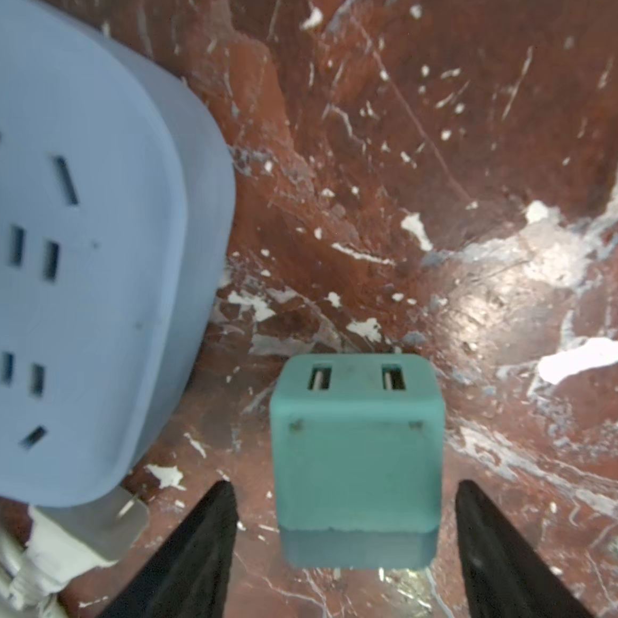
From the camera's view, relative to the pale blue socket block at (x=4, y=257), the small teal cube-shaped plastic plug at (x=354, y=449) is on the right.
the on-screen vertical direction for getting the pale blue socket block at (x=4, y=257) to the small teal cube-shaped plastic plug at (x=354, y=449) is down
